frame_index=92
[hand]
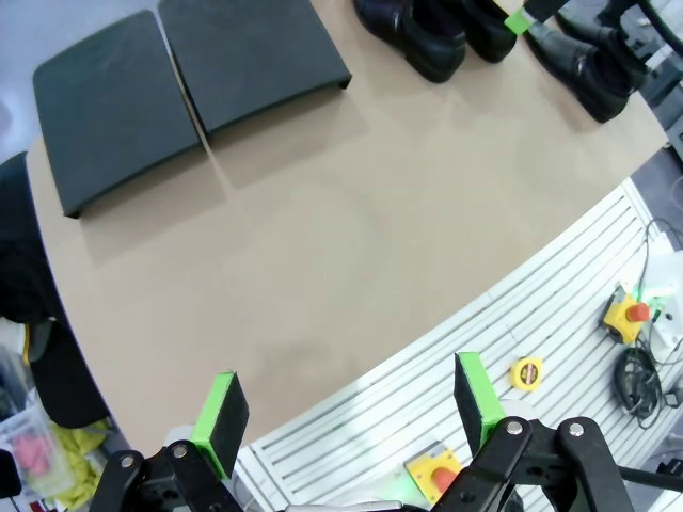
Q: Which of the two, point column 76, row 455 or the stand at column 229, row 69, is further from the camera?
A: Point column 76, row 455.
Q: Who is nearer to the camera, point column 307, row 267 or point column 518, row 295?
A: Point column 307, row 267.
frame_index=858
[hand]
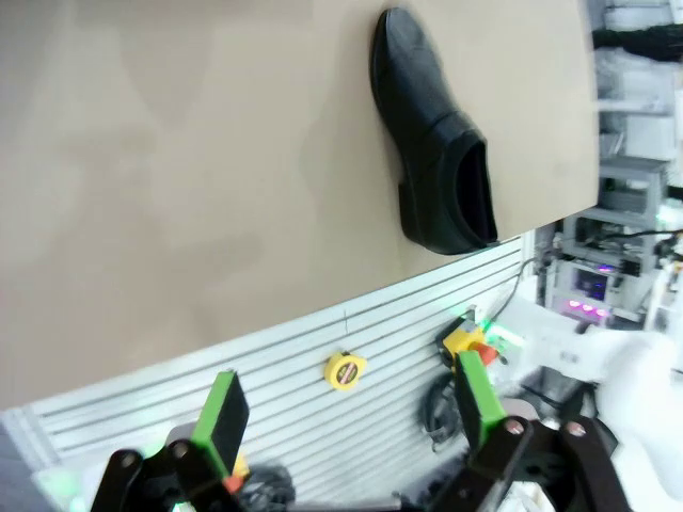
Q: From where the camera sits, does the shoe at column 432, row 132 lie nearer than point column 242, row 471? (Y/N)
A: Y.
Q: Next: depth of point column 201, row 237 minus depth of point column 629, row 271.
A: Approx. -1.838 meters.
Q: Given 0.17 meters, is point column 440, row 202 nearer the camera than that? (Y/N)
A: N.
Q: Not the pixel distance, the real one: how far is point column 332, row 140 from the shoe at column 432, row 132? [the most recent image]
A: Approx. 0.096 meters.
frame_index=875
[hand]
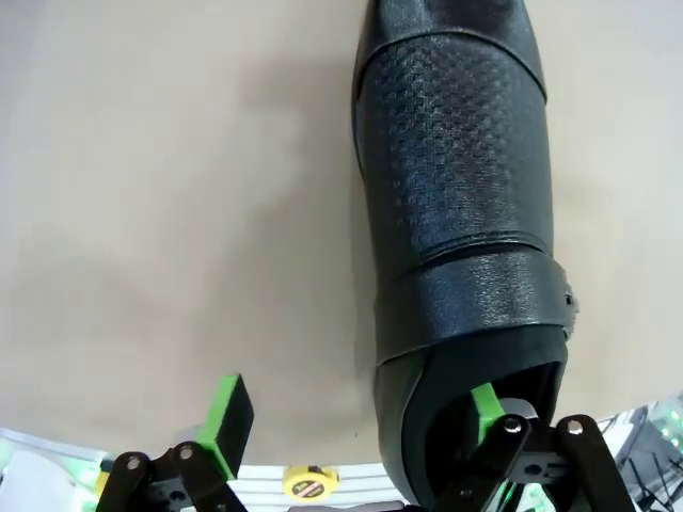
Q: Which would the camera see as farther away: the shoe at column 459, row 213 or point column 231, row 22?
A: Point column 231, row 22.
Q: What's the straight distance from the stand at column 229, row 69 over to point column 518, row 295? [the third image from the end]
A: Approx. 0.611 meters.
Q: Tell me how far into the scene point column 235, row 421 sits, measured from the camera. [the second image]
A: Approx. 0.127 meters.
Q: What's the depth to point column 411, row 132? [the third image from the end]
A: Approx. 0.559 meters.
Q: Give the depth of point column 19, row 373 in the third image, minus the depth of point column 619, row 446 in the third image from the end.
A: -0.443 meters.
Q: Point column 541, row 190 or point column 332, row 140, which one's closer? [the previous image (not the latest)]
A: Point column 332, row 140.
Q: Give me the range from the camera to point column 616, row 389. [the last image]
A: Approx. 0.264 meters.
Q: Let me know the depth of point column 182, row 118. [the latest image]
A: Approx. 0.150 meters.
